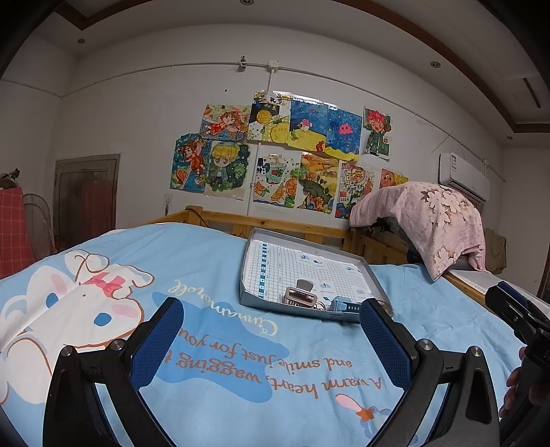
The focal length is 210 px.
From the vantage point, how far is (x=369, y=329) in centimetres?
9.5

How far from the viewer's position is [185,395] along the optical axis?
16.0 cm

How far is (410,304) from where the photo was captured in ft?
1.49

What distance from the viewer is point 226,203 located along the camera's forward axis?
1.31 metres

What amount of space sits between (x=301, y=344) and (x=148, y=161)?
4.758ft

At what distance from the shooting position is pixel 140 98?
1.08 meters

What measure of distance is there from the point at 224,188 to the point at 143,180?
0.60m

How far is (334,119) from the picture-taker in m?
1.22

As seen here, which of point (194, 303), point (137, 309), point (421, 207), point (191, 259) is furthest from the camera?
point (421, 207)

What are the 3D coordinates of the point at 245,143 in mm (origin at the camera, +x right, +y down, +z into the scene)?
(-166, -604, 1228)

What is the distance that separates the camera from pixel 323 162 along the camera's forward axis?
4.209ft

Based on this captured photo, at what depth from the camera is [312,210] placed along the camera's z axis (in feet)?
4.44

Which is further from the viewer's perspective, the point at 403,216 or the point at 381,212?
the point at 381,212

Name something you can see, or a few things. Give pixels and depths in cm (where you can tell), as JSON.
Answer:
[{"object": "light-blue clip", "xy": [342, 305], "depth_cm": 38.2}, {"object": "grey shallow tray", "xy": [248, 261]}]

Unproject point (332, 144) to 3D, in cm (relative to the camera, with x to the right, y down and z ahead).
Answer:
(40.0, -62.7, 125.7)

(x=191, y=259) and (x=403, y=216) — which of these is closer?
(x=191, y=259)

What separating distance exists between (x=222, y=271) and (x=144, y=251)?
0.570 ft

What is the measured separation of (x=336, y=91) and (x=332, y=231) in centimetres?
99.9
